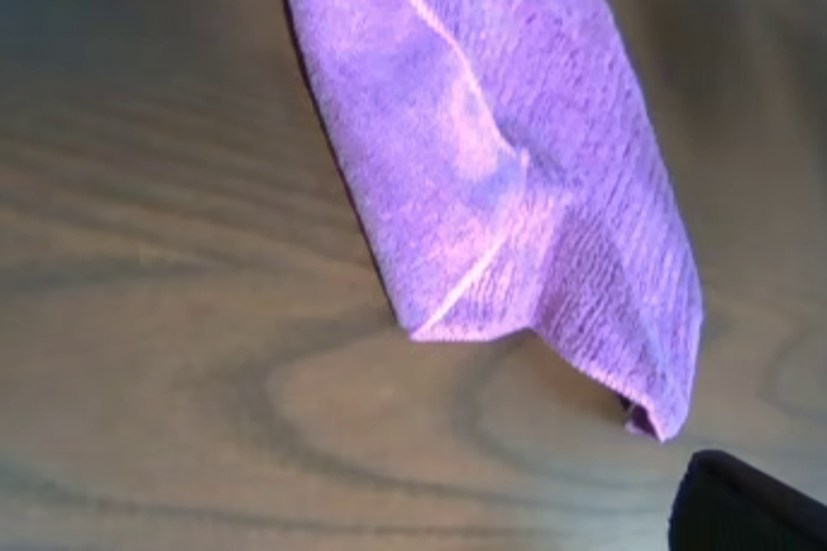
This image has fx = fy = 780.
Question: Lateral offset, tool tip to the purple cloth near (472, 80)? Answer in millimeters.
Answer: 59 millimetres to the right.

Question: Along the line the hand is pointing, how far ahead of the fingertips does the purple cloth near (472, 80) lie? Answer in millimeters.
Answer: 190 millimetres.

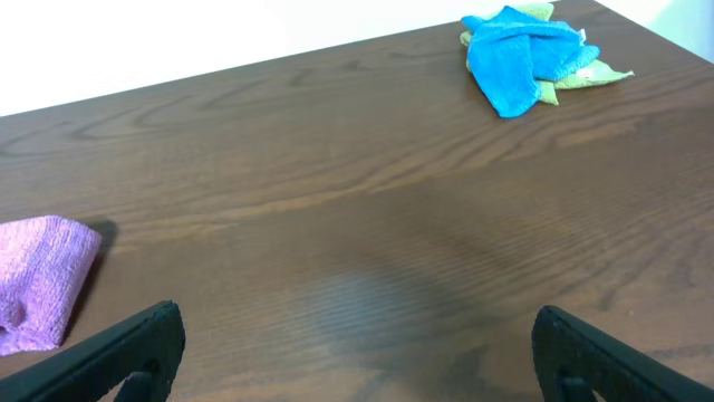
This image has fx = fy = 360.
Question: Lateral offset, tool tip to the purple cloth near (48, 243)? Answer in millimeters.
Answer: 284 millimetres to the left.

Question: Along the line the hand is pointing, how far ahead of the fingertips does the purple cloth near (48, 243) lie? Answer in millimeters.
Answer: 211 millimetres.

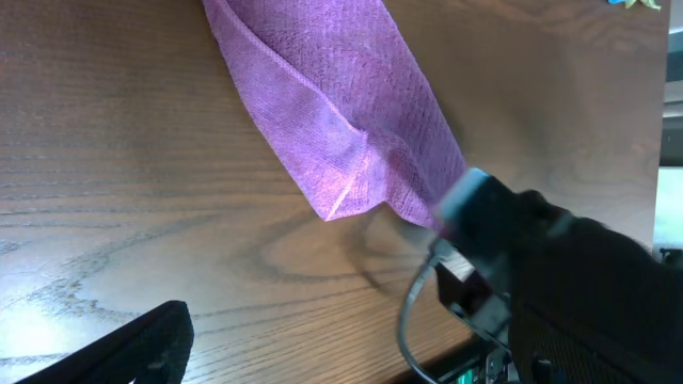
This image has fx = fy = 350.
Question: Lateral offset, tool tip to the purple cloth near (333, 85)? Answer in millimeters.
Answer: 8 millimetres to the left.

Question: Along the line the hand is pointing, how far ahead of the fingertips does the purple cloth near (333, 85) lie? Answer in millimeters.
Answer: 210 millimetres.

